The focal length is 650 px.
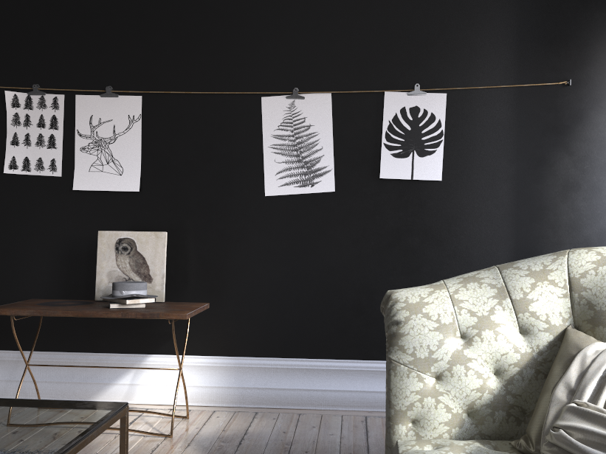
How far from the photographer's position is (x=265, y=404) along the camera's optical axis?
14.1 feet

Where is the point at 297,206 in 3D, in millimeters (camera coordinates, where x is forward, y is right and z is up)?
(4338, -34, 134)

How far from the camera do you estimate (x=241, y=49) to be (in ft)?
14.3

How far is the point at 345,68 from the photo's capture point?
4.32 meters

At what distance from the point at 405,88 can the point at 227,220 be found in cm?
146

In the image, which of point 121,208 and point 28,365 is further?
point 121,208

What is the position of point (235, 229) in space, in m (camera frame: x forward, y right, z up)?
(4.37, -0.45, -0.02)

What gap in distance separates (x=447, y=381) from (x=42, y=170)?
3.24m

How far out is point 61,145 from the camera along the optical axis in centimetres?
446

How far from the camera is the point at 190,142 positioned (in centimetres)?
440

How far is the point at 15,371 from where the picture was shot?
446cm

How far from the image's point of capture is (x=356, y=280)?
4303 millimetres

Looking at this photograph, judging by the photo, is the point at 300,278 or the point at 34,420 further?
the point at 300,278

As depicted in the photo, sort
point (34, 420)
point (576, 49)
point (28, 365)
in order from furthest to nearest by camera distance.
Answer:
point (576, 49) → point (28, 365) → point (34, 420)

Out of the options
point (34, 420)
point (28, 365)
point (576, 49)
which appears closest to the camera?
point (34, 420)

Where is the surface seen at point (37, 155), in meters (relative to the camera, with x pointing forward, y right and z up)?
(4.47, -1.80, 0.48)

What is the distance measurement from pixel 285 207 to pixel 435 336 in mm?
2084

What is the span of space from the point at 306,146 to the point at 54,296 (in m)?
1.99

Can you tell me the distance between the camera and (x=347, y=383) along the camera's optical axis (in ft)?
14.1

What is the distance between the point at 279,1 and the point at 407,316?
268 cm

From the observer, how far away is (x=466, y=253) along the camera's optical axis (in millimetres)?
4251

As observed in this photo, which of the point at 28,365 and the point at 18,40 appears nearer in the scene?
the point at 28,365

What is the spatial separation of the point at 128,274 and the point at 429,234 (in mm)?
1943
